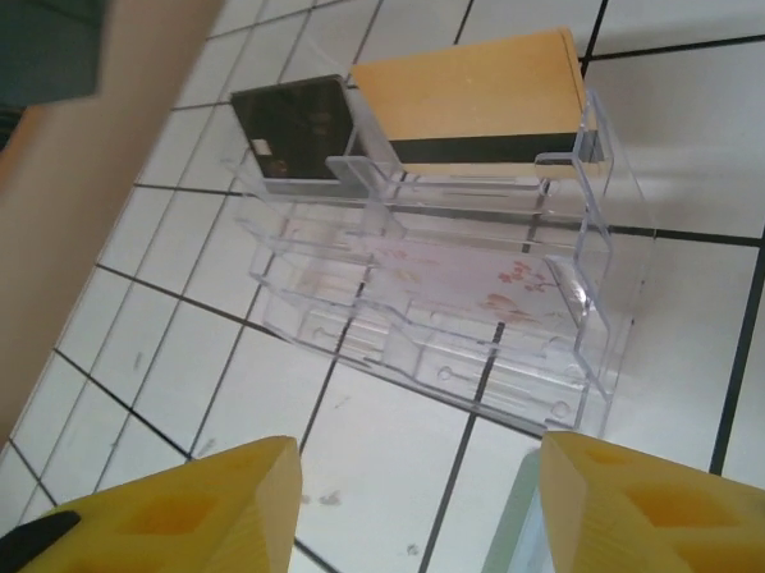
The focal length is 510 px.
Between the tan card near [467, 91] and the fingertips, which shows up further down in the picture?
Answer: the fingertips
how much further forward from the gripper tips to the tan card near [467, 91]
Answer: 11.1 cm
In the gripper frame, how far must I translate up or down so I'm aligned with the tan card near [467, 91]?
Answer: 5.2 cm up
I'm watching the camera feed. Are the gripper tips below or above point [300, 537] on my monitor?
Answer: above
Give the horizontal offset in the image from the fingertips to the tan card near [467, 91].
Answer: 1.7 cm to the right
